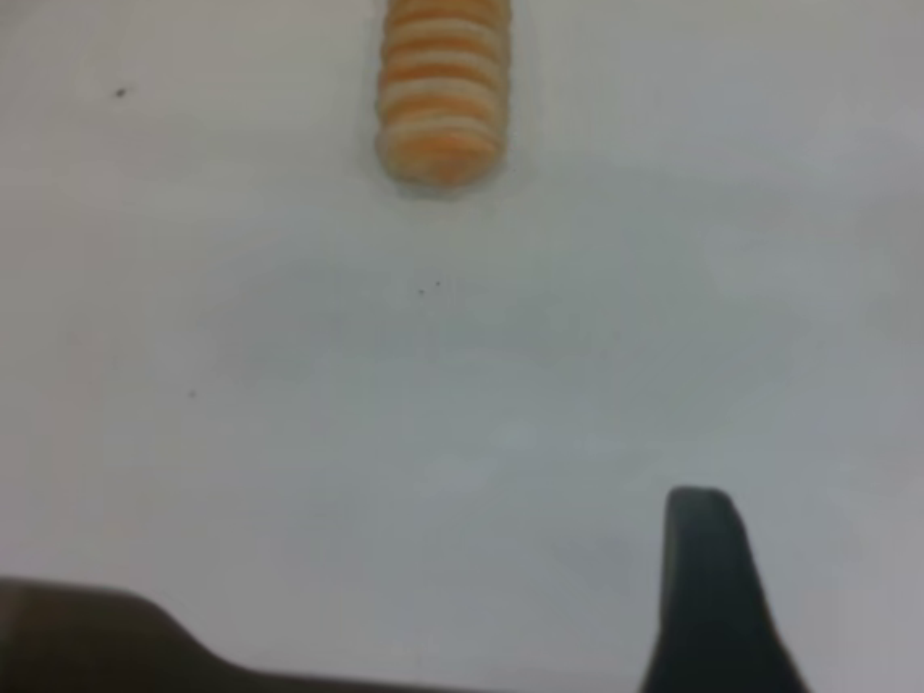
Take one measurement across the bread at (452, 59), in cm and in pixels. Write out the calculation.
Real size ≈ 6.4 cm
Edge pixels: (381, 58), (510, 61)
Size in the image = √((510 - 381)² + (61 - 58)²) = 129 px
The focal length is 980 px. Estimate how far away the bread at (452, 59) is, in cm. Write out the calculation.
Depth = focal length · real size / size in the image = 980 · 6.4 / 129 = 48.6 cm
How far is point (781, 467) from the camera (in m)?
0.43
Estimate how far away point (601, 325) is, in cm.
45.9
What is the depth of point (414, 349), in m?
0.45
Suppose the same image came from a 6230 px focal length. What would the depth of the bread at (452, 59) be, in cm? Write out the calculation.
Depth = focal length · real size / size in the image = 6230 · 6.4 / 129 = 309.1 cm
